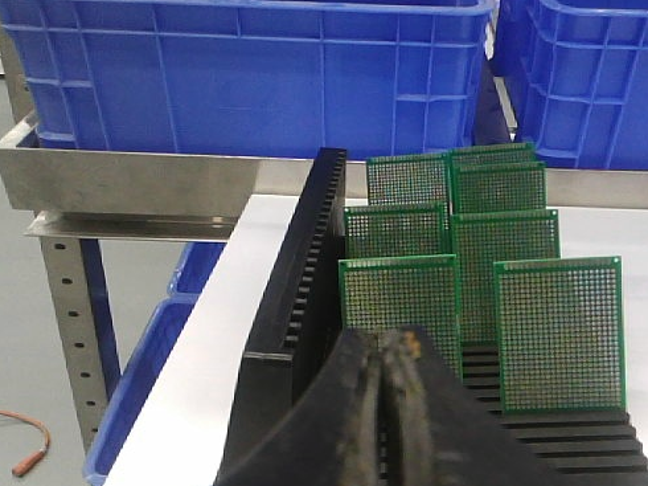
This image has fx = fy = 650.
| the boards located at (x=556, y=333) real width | 6.1 cm |
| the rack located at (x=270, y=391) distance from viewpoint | 25.8 cm |
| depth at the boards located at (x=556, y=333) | 31.9 cm |
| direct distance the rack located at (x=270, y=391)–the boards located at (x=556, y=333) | 14.4 cm |
